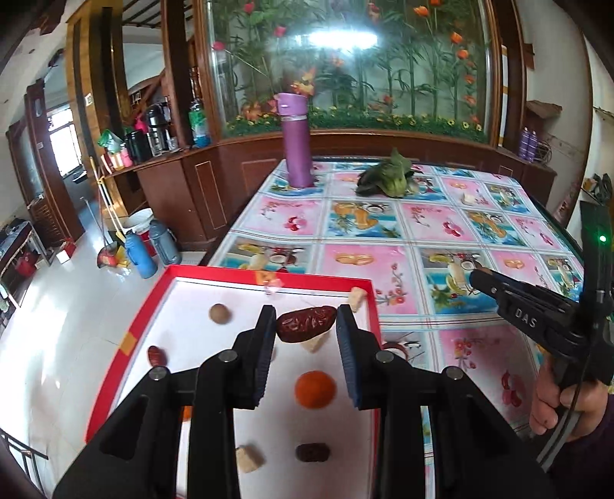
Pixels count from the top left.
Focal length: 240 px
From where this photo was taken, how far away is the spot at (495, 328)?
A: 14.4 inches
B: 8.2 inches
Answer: B
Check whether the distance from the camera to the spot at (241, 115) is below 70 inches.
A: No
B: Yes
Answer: B
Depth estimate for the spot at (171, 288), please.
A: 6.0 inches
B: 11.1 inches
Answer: B
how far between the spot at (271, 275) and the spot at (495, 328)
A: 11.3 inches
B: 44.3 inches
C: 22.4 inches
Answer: A
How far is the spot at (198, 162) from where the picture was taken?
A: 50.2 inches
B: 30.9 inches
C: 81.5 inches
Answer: A
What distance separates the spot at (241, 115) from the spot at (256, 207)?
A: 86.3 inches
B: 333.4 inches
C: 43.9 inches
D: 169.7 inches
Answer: C
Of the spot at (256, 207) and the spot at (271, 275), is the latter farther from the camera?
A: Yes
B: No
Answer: B
